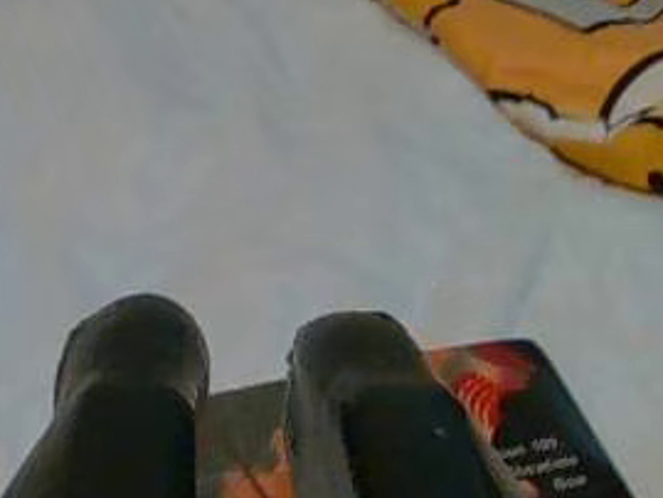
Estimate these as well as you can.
Prompt: Camera distance of the surface at x=282, y=94?
(A) 11.3 inches
(B) 19.3 inches
(C) 6.6 inches
(D) 3.9 inches
Response: B

Prompt: Where along the depth axis is the surface at x=304, y=358, counting from the camera?
(A) 7.3 inches
(B) 3.8 inches
Response: B

Prompt: Camera distance of the surface at x=388, y=72?
(A) 68.5 inches
(B) 20.9 inches
(C) 11.5 inches
(D) 37.8 inches
Response: B

Prompt: is the surface at x=474, y=477 further away than 4.5 inches from cam
(A) Yes
(B) No
Response: B

Prompt: Which of these is closer to the viewer: the surface at x=282, y=57 or the surface at x=131, y=265?
(A) the surface at x=131, y=265
(B) the surface at x=282, y=57
Response: A

